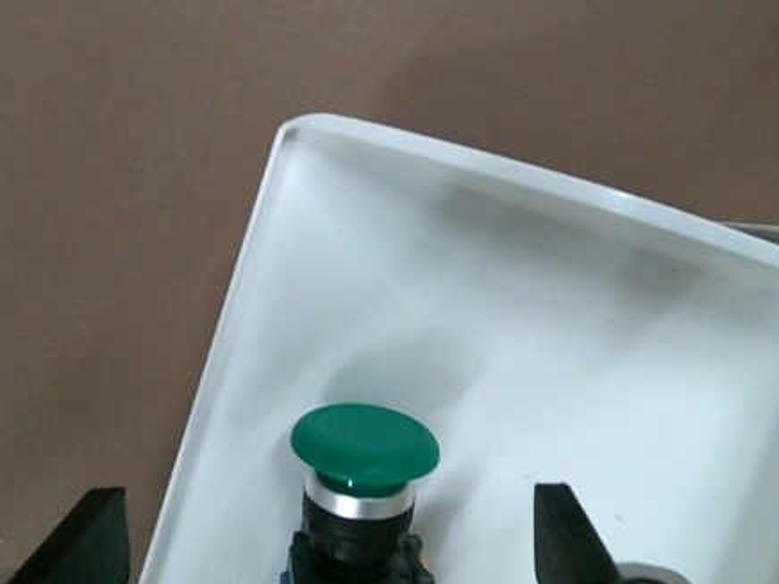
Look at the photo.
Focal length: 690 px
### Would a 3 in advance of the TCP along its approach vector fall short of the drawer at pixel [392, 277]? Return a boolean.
false

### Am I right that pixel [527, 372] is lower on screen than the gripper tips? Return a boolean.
false

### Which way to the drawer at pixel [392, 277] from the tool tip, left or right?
right

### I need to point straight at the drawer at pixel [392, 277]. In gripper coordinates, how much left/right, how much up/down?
1.6 cm right and 4.8 cm up

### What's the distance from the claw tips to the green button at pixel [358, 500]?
approx. 0.7 cm

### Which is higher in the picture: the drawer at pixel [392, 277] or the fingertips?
the drawer at pixel [392, 277]

